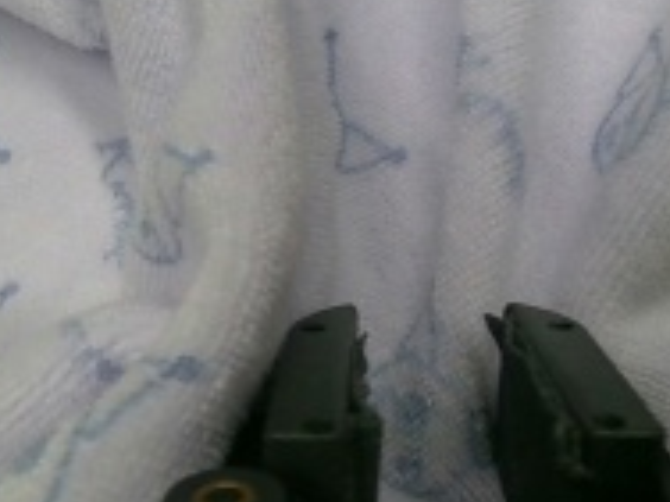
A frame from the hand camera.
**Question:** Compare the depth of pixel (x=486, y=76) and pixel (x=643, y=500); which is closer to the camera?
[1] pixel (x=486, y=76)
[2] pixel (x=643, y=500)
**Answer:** 2

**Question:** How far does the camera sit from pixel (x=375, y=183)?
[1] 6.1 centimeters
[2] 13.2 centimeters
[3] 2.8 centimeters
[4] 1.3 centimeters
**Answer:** 2

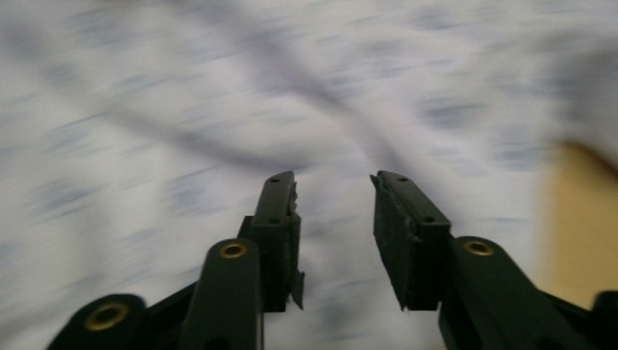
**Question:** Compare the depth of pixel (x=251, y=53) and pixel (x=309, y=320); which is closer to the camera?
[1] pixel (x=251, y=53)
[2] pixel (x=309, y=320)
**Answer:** 2

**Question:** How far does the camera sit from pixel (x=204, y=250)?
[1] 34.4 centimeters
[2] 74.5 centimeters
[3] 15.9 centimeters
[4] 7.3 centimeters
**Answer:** 3

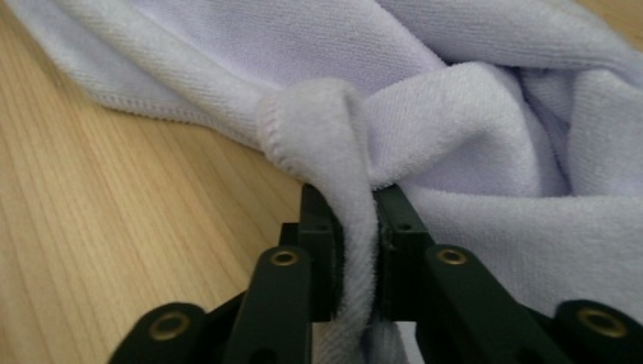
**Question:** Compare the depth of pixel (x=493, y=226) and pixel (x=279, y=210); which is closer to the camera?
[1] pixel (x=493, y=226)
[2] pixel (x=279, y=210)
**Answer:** 1

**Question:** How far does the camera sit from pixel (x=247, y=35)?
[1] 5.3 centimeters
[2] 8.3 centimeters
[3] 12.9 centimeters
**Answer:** 3

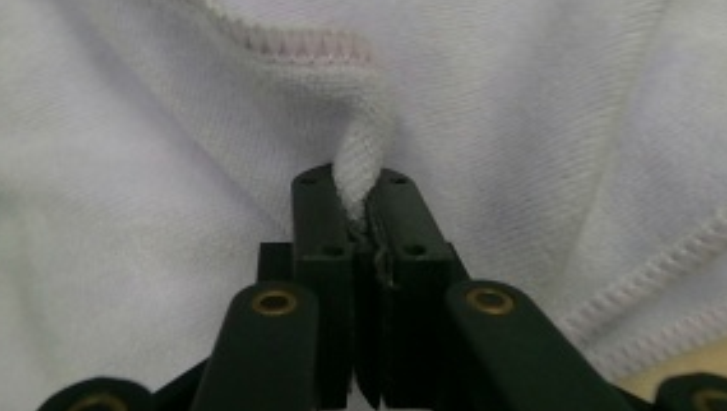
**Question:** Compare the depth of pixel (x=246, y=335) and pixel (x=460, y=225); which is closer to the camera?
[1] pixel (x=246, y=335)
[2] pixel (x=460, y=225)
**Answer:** 1

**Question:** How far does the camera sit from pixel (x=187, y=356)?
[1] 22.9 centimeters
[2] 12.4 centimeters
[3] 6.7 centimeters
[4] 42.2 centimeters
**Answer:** 2

